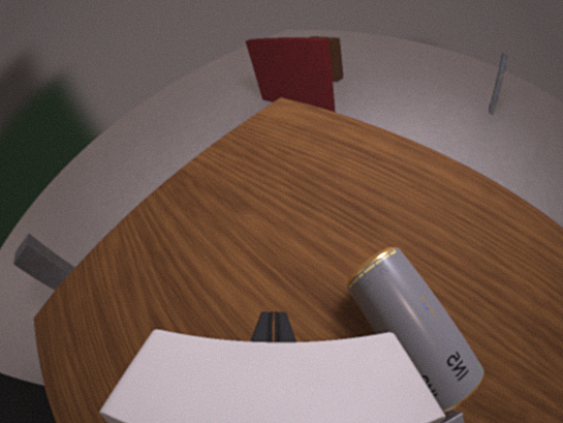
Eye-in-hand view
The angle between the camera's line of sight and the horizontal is 52°.
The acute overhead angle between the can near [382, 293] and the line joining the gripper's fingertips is 66°.
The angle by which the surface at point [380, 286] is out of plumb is 64°.
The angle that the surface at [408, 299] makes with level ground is 3°.
